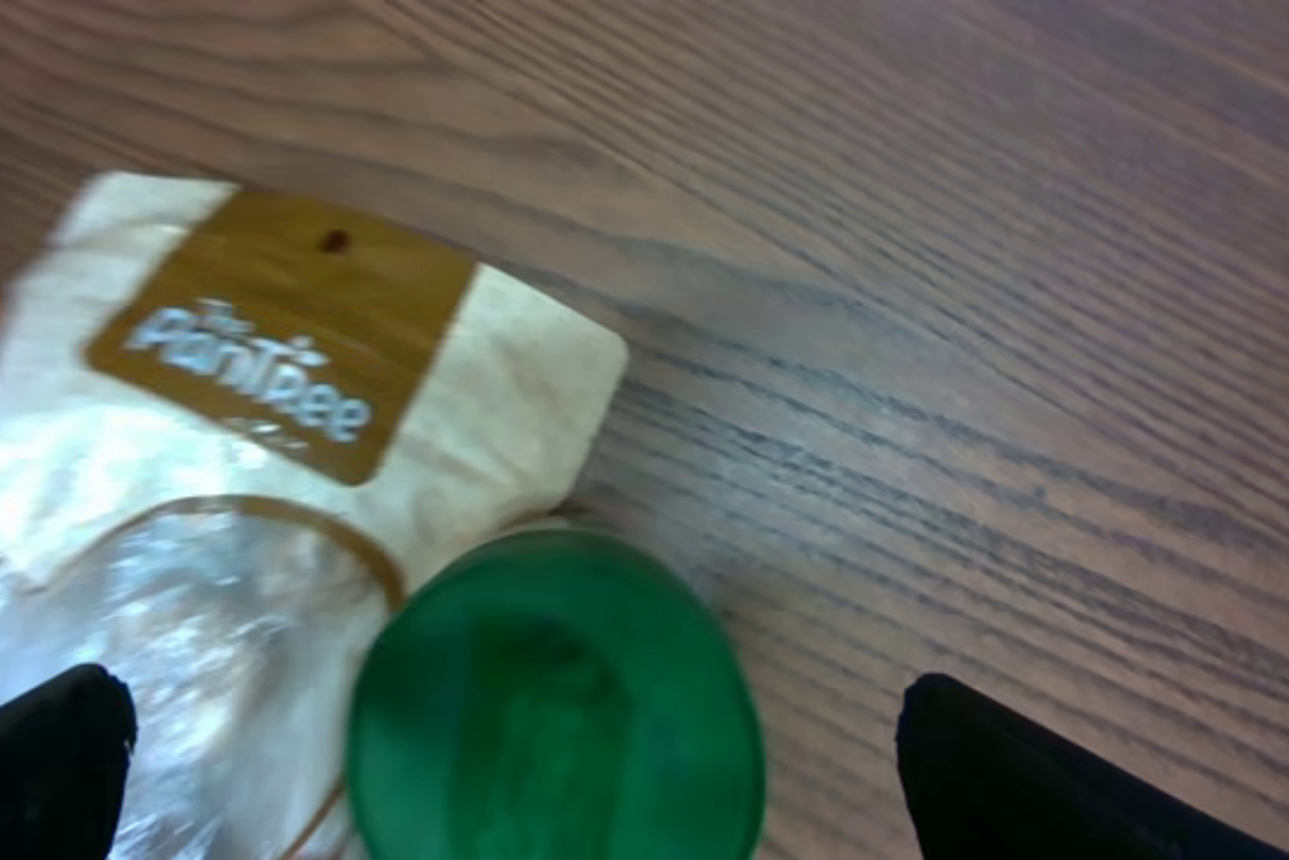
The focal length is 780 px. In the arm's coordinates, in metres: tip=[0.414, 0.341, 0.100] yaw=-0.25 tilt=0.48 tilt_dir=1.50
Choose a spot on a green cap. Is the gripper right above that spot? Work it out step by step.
Green cap: at (554, 727)
Spot straight below the gripper: (544, 664)
Error right in the image ≈ 0.001 m
Error up in the image ≈ -0.009 m
Image right, in the arm's axes = (cos(yaw), sin(yaw)) = (cos(-0.25), sin(-0.25)) = (0.969, -0.247)
Image up, in the arm's axes = (-sin(yaw), cos(yaw)) = (0.247, 0.969)
Move = error right × image right + error up × image up = 0.001 × (0.969, -0.247) + (-0.009) × (0.247, 0.969) = (-0.001, -0.009) m
Goal = tip + move = (0.414, 0.341) + (-0.001, -0.009) = (0.413, 0.332) m
Length of the move = √((-0.001)² + (-0.009)²) = 0.009 m
Lined up (within 0.02 m)? 0.009 < 0.02, so yes
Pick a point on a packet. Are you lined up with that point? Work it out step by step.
Packet: at (290, 397)
Spot straight below the gripper: (544, 664)
Error right in the image ≈ -0.060 m
Error up in the image ≈ 0.045 m
Image right, in the arm's axes = (cos(yaw), sin(yaw)) = (cos(-0.25), sin(-0.25)) = (0.969, -0.247)
Image up, in the arm's axes = (-sin(yaw), cos(yaw)) = (0.247, 0.969)
Move = error right × image right + error up × image up = -0.060 × (0.969, -0.247) + 0.045 × (0.247, 0.969) = (-0.047, 0.058) m
Goal = tip + move = (0.414, 0.341) + (-0.047, 0.058) = (0.367, 0.399) m
Length of the move = √((-0.047)² + 0.058²) = 0.075 m
Lined up (within 0.02 m)? 0.075 ≥ 0.02, so no
